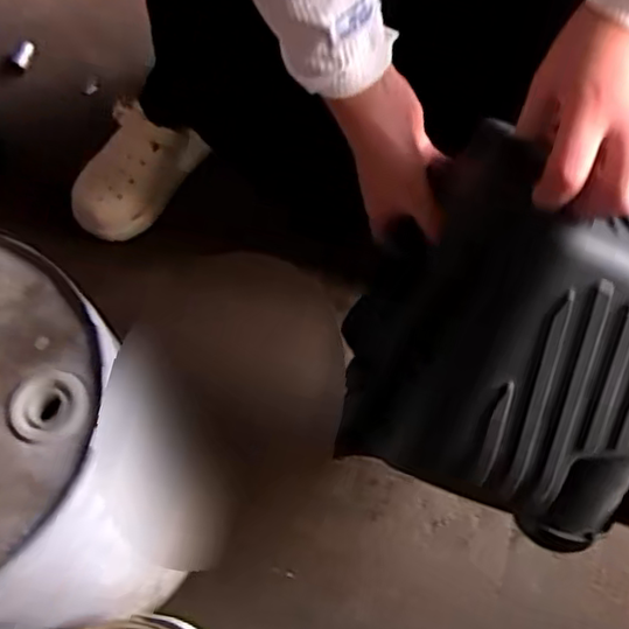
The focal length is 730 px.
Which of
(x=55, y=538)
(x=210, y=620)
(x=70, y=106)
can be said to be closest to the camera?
(x=55, y=538)

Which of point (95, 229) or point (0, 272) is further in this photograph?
point (95, 229)

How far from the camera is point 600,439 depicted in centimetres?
46.2

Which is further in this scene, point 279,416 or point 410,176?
point 279,416

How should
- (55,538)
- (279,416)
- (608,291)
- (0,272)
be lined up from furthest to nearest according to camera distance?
(279,416) → (0,272) → (55,538) → (608,291)

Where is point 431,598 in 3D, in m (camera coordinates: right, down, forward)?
(0.121, 0.294, 0.731)

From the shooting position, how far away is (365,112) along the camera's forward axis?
47.3 cm

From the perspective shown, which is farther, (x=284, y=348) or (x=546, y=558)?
(x=284, y=348)

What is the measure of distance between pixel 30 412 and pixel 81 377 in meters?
0.039

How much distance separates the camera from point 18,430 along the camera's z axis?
19.15 inches

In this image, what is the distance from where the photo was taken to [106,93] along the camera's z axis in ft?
3.512

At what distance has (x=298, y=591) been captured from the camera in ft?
2.401

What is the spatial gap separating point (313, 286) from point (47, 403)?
17.80 inches

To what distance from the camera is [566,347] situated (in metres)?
0.435

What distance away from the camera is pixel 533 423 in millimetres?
456

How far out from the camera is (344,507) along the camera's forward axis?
0.779 metres

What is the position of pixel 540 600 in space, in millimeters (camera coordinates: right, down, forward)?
(235, 298, 724)

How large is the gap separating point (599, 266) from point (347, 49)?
19.5cm

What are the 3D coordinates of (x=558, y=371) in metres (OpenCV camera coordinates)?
(0.152, 0.036, 0.442)

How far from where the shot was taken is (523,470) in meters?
0.472

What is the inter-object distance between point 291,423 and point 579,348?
18.21 inches

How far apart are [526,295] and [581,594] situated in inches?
17.39

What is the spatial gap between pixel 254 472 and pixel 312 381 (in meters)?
0.126
